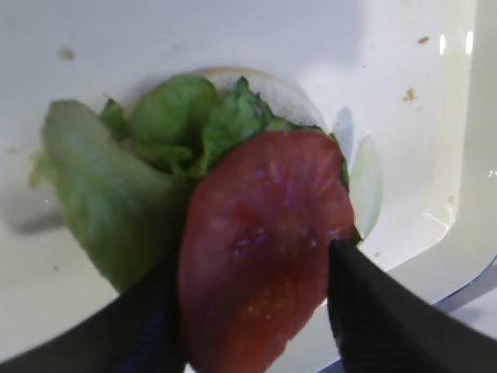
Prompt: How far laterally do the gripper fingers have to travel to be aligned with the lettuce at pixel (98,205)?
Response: left by 1.7 in

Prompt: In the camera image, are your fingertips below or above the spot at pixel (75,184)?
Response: below

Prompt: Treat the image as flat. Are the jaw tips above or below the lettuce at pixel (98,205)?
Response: below

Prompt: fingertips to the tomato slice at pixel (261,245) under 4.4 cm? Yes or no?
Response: yes

